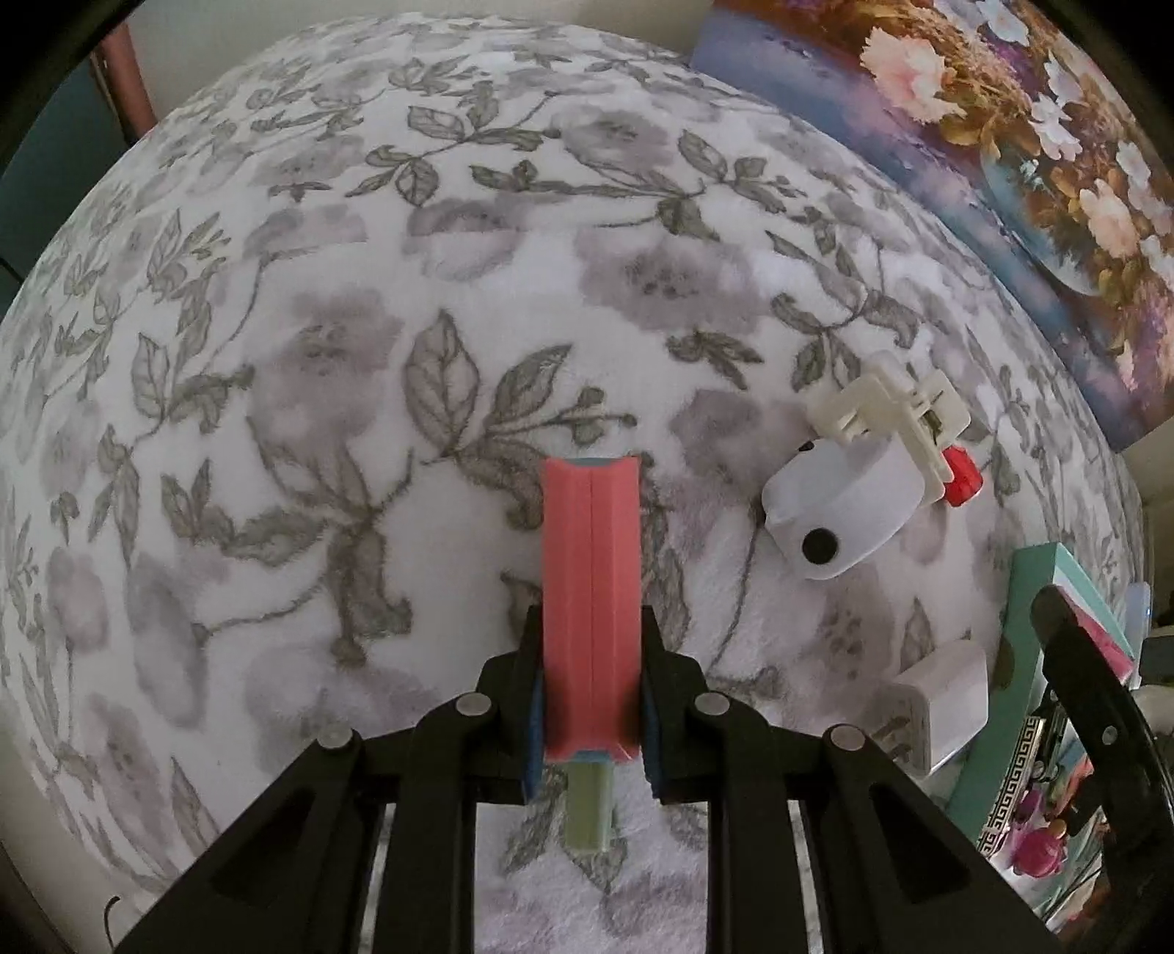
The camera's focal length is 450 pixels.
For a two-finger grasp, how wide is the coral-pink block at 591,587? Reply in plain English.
The coral-pink block at 591,587 measures 2.1 cm across.
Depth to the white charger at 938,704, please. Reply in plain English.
The camera depth at the white charger at 938,704 is 11.1 cm.
